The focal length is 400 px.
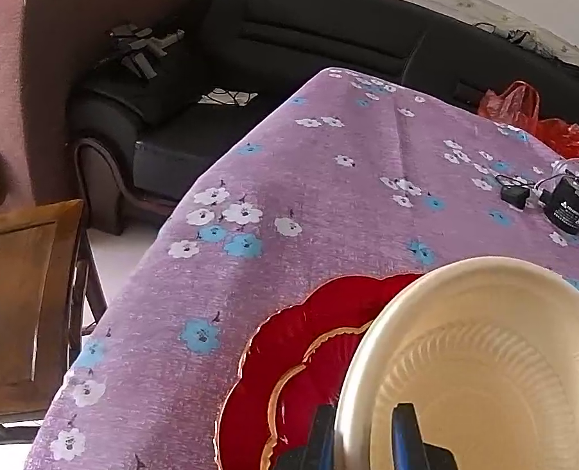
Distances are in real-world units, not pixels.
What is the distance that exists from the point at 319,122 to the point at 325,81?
6.57 inches

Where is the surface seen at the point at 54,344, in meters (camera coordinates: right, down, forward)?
(-0.344, 0.133, 0.479)

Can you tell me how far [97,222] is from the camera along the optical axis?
4.332 feet

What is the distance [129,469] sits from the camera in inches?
5.80

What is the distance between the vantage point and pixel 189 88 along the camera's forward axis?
1.230 metres

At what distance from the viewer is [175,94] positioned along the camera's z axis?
1161 millimetres

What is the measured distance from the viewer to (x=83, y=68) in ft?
3.376

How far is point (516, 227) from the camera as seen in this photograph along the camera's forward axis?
1.239ft

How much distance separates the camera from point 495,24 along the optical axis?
134.0 cm

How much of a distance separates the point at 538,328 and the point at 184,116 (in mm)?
1221

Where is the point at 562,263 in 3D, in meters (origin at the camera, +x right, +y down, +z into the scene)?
(0.288, 0.020, 0.347)

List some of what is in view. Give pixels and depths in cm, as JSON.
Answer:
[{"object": "cream bowl", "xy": [504, 394], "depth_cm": 14.1}, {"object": "table", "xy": [305, 188], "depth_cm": 33.0}, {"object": "red plate", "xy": [279, 387], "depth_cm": 16.8}]

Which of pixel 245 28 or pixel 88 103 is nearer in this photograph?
pixel 88 103

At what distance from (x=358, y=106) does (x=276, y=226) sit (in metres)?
0.302

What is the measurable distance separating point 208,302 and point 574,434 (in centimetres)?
20.8

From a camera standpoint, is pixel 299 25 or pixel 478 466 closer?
pixel 478 466

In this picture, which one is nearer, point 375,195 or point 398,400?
point 398,400

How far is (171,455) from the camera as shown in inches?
6.17
